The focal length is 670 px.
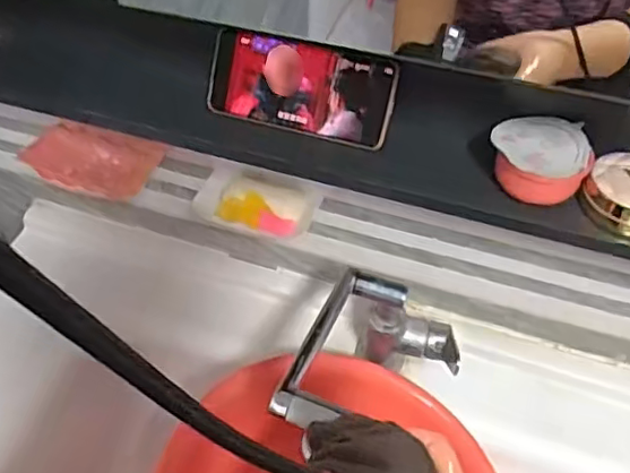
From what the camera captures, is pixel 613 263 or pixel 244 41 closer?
pixel 244 41

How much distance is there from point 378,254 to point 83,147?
0.37 meters

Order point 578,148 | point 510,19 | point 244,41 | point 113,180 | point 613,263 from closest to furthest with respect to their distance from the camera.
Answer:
1. point 578,148
2. point 244,41
3. point 613,263
4. point 113,180
5. point 510,19

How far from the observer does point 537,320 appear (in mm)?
764

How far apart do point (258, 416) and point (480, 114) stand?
14.12 inches

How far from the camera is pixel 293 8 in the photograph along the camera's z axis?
97.40 inches

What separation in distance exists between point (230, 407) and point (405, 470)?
1.057 ft

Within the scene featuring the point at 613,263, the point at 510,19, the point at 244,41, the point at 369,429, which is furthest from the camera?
the point at 510,19

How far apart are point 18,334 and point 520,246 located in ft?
2.01

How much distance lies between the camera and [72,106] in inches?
31.17

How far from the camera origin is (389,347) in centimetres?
72.4

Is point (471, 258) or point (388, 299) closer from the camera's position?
point (388, 299)

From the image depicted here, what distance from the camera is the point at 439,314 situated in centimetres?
79.1

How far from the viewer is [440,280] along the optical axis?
29.70 inches

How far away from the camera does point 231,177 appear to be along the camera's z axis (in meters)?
0.74

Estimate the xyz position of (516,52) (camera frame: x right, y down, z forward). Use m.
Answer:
(0.206, -0.188, 0.683)

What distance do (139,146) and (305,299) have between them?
26.7 centimetres

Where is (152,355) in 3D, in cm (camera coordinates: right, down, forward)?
(-18.9, 13.9, 77.2)

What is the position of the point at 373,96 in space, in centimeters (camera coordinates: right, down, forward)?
(5.1, -12.0, 57.4)

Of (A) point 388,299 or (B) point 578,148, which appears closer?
(B) point 578,148

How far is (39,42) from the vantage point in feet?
2.42

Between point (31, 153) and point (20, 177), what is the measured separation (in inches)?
8.02

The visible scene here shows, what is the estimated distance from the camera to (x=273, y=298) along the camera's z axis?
822 mm
